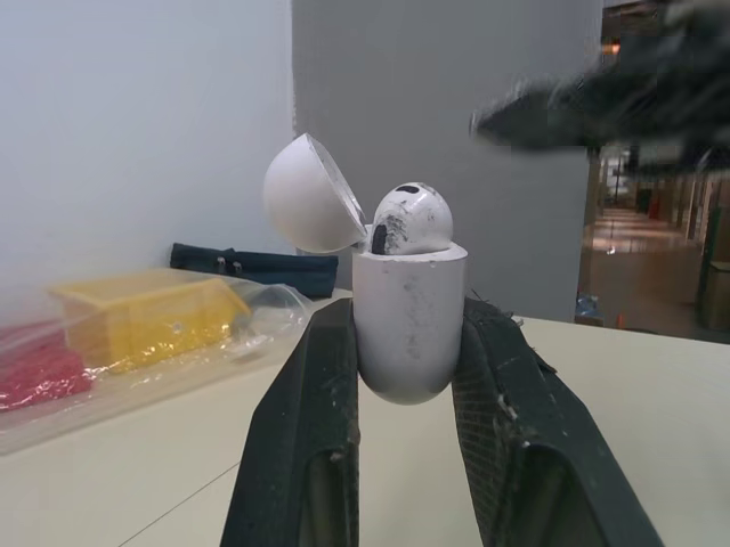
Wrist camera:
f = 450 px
Question: Camera distance of the earbud case at [407, 324] in inches?
Answer: 3.0 in

Question: For this image, determine the depth of the surface at [309, 203]. Answer in inches.
Answer: 3.1 in

Question: camera to the surface at [376, 336] distance pls
Answer in inches.
Answer: 3.1 in

Question: In terms of distance from the camera, by what margin does the surface at [167, 386] exceed the surface at [413, 317] in inches?
Answer: 13.1 in

Question: Need the closer of the surface at [115, 382] and the surface at [501, 108] to the camera.
Answer: The surface at [501, 108]

Question: Can you tell if the surface at [270, 389] is more than 4.6 in away from the camera? Write 1 for yes and 0 for no.
Answer: 0

